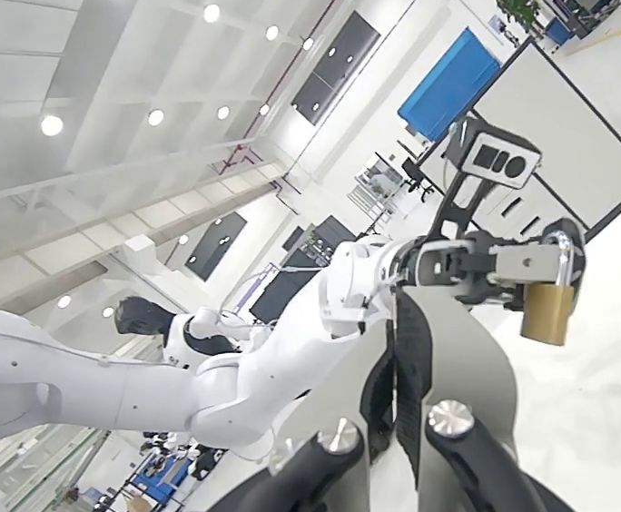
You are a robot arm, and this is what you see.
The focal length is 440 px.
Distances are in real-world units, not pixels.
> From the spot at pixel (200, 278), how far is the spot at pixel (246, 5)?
Roughly 311.7 cm.
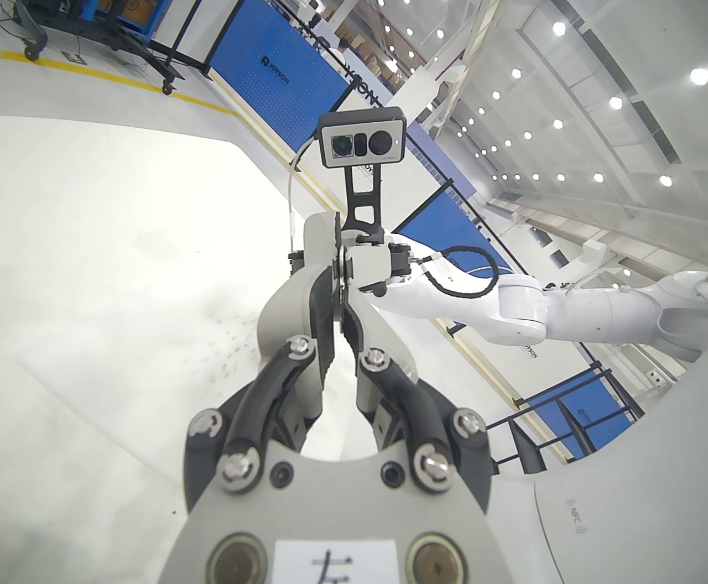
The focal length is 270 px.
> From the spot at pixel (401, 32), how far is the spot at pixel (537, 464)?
Roughly 743.6 cm.
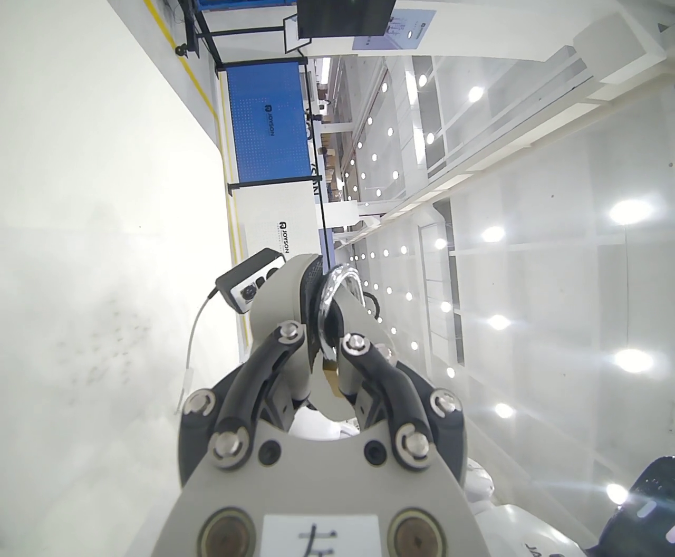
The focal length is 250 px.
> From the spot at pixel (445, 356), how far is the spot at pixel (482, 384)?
Roughly 124.1 cm.
